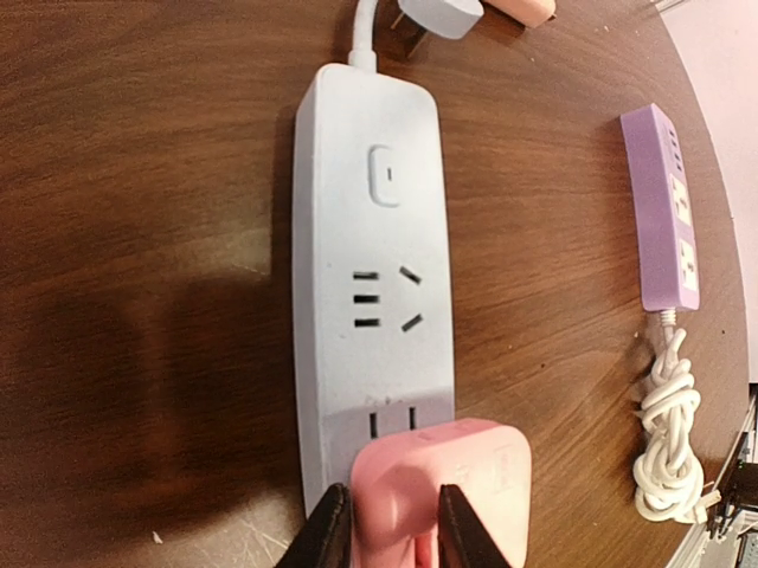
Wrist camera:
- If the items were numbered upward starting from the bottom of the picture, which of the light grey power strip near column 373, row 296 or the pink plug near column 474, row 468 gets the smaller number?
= the pink plug
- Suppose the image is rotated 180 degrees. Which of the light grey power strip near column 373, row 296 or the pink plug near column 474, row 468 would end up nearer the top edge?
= the pink plug
